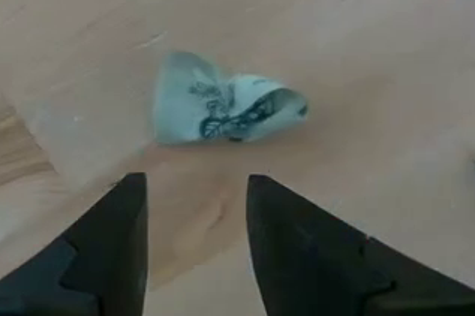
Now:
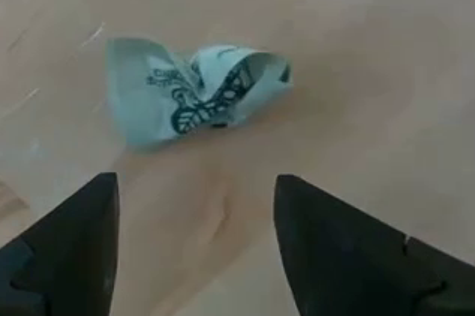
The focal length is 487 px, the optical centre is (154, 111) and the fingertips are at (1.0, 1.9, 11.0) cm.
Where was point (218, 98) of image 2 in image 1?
[243, 116]
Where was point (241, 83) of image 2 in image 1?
[265, 109]
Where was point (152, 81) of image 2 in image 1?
[193, 91]
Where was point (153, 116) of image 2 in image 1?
[186, 118]
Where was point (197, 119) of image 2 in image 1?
[221, 129]
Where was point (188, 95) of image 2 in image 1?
[219, 108]
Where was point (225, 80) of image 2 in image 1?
[253, 103]
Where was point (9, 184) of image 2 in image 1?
[43, 148]
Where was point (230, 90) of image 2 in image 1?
[255, 113]
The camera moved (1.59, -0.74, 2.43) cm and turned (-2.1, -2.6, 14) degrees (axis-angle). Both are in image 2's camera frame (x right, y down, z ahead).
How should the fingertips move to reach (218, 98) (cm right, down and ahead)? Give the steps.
Same point in image 1: (243, 116)
Lens distortion: small
With the camera's turn undone = (243, 116) rotated by (2.1, 2.6, -14) degrees = (262, 74)
Parallax in x = 262 − 218 = 44 px
Pixels from centre = 262 − 154 = 108 px
Depth = (focal length × move right − pixels from centre × move ahead) ÷ parallax = (487 × 1.59 − 108 × 2.43) ÷ 44 = (774.33 − 262.44) ÷ 44 = 511.89 ÷ 44 = 11.6 cm
Right of the camera = (x − centre x) × depth ÷ focal length = (218 − 154) × 11.6 ÷ 487 = 1.5 cm
Down from the camera = (y − centre y) × depth ÷ focal length = (98 − 111) × 11.6 ÷ 487 = -0.3 cm
Offset = (right, down, depth) − fingertips = (1.5, -0.3, 11.6) − (1.0, 1.9, 11.0) = (0.5, -2.2, 0.6) cm
Would closing now pinch that exact spot? no
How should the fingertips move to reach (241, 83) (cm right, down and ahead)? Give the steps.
Same point in image 1: (265, 109)
Lens distortion: small
With the camera's turn undone = (265, 109) rotated by (2.1, 2.6, -14) degrees = (282, 61)
Parallax in x = 282 − 241 = 41 px
Pixels from centre = 282 − 154 = 128 px
Depth = (focal length × move right − pixels from centre × move ahead) ÷ parallax = (487 × 1.59 − 128 × 2.43) ÷ 41 = (774.33 − 311.04) ÷ 41 = 463.29 ÷ 41 = 11.3 cm
Right of the camera = (x − centre x) × depth ÷ focal length = (241 − 154) × 11.3 ÷ 487 = 2.0 cm
Down from the camera = (y − centre y) × depth ÷ focal length = (83 − 111) × 11.3 ÷ 487 = -0.6 cm
Offset = (right, down, depth) − fingertips = (2.0, -0.6, 11.3) − (1.0, 1.9, 11.0) = (1.0, -2.5, 0.3) cm
Would closing now pinch that exact spot? no
